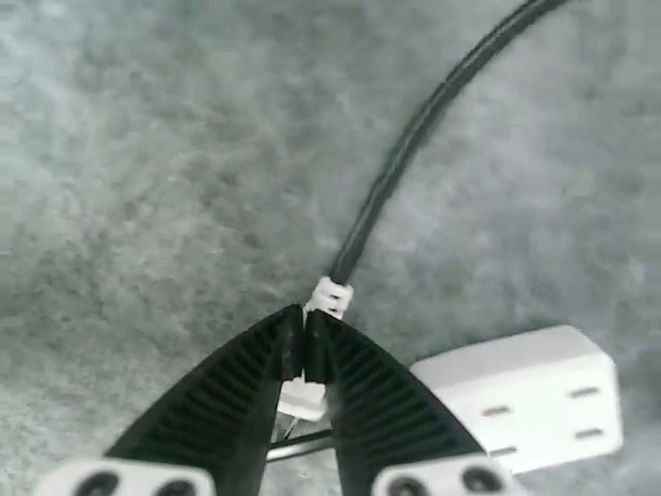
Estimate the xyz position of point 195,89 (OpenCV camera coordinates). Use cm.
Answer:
(-3.4, -3.7, 10.9)

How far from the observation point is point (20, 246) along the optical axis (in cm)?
12.3

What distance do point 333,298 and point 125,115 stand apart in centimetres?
6.9

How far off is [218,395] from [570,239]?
0.309 feet

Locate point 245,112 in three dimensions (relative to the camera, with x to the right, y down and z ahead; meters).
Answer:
(-0.023, -0.032, 0.111)

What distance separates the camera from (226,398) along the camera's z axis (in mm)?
93

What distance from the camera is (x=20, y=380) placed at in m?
0.138

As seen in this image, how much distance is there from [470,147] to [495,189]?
1.3 cm

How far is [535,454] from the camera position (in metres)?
0.121

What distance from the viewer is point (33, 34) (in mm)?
105

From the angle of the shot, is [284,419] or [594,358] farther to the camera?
[284,419]

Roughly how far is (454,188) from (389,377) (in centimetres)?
4.9

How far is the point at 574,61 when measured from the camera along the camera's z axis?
0.349 feet

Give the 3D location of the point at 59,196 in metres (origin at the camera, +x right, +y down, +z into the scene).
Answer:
(-0.071, -0.013, 0.118)

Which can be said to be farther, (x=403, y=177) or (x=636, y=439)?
(x=636, y=439)

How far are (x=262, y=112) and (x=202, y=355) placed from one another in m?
0.071

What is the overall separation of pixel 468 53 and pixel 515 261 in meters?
0.054

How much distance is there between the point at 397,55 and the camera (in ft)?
0.349

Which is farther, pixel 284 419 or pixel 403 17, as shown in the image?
pixel 284 419

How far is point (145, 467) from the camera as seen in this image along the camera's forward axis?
0.241 ft

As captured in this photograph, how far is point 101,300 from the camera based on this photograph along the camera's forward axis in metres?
0.128
